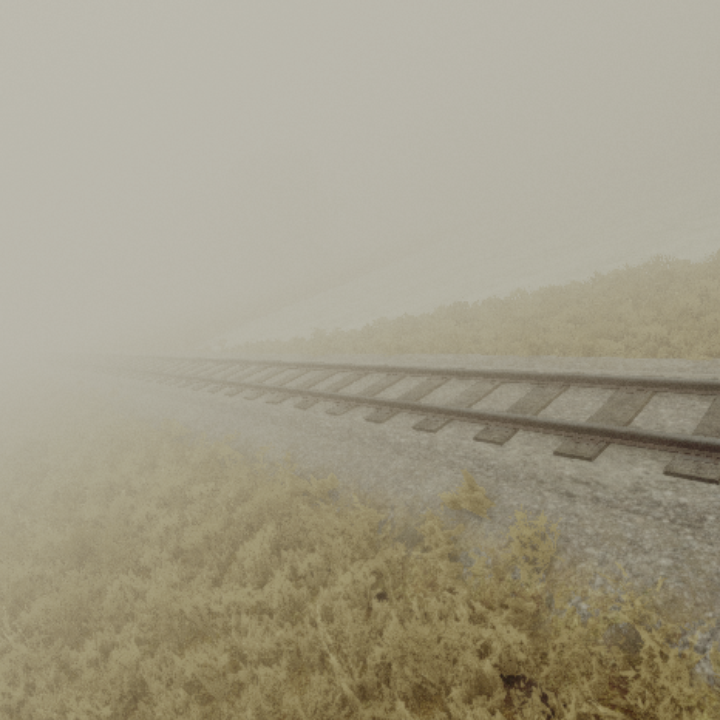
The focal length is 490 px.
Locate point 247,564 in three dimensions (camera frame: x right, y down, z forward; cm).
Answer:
(-145, 258, 646)

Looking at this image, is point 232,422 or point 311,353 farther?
point 311,353

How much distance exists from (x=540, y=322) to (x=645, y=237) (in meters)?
17.0

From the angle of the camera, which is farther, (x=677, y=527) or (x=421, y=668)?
(x=677, y=527)

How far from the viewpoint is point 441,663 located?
4.69 meters

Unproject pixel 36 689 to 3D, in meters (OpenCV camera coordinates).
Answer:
(-3.60, 3.63, 5.56)

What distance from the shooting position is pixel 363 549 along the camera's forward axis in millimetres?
6407

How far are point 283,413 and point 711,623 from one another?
326 inches

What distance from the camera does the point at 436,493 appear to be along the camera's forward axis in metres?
6.75

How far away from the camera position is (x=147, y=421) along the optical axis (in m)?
14.9

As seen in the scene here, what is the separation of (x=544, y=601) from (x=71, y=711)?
4.71 metres

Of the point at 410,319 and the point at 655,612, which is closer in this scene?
the point at 655,612

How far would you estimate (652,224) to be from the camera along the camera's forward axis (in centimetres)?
2921

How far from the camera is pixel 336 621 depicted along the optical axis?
545cm

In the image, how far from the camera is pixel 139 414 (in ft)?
51.5

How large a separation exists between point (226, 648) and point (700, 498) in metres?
5.01

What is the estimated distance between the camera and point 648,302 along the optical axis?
12415 mm

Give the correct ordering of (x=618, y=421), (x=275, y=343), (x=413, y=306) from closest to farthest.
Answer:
1. (x=618, y=421)
2. (x=275, y=343)
3. (x=413, y=306)

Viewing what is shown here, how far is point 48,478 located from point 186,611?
8053 mm

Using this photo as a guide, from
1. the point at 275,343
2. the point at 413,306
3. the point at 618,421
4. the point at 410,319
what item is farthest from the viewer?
the point at 413,306

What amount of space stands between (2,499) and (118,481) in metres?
4.09

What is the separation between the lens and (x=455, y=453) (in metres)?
7.40
